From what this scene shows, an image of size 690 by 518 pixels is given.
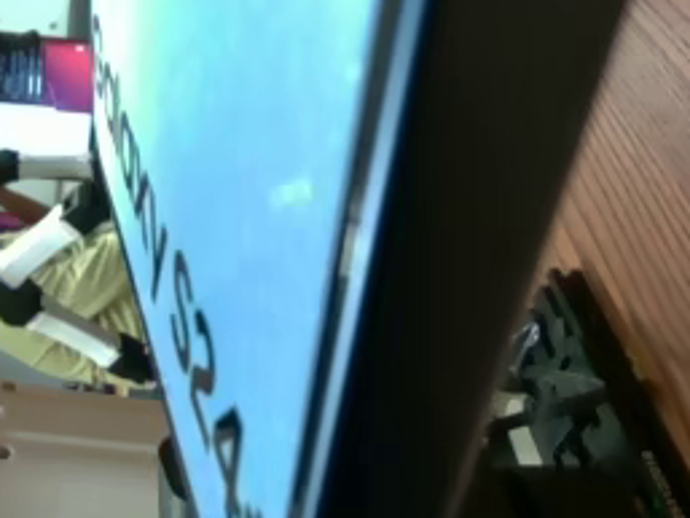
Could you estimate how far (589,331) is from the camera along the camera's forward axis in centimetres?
48.3

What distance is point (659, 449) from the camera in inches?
17.86

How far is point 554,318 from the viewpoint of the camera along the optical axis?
19.79 inches

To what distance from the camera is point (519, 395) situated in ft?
1.692

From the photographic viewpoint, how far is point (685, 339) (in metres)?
0.442

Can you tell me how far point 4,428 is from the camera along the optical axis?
0.293m

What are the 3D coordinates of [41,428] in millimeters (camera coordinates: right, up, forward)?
(-109, -61, 300)

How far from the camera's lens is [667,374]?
0.451 m

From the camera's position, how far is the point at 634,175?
487mm

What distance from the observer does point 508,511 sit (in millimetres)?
385

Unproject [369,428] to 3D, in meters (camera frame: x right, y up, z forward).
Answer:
(0.001, -0.010, 0.054)
